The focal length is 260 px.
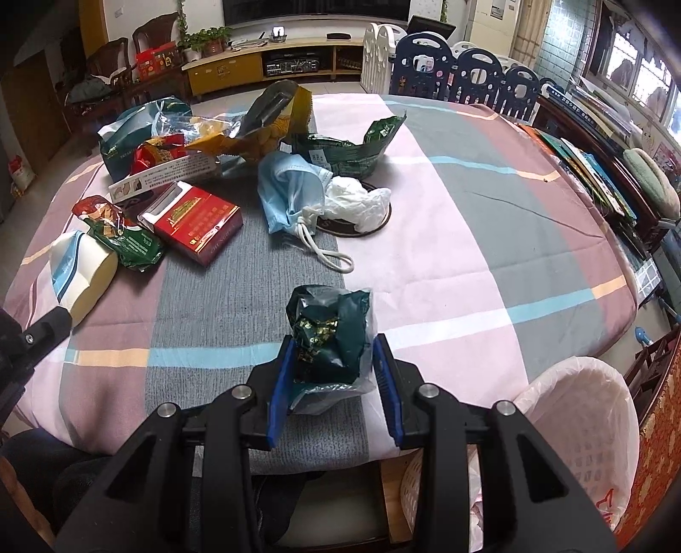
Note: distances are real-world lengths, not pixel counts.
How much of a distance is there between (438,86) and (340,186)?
5.005ft

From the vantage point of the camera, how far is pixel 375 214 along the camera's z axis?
0.204 m

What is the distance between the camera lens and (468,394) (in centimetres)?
14.8

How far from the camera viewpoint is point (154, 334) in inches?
6.42

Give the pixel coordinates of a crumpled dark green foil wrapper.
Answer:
[330,332]

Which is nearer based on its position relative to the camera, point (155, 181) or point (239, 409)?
point (239, 409)

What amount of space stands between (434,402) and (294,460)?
109 mm

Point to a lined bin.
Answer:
(583, 430)

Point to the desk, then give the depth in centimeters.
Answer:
(468,264), 20.4 centimeters

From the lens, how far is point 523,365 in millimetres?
156

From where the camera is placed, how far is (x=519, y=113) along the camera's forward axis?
123.3 centimetres

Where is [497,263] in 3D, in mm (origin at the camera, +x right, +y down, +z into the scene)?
(145, -12, 206)

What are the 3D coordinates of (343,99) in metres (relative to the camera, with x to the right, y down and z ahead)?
(0.011, -0.318, 0.394)

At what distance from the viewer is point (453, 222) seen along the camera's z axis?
0.231m

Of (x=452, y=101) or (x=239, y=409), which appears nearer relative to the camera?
(x=239, y=409)

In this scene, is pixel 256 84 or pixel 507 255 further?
pixel 256 84

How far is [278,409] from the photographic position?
0.241 feet

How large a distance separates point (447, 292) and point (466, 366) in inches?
2.31

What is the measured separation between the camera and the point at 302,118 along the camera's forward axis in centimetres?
19.9

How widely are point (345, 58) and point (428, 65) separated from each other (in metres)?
0.959
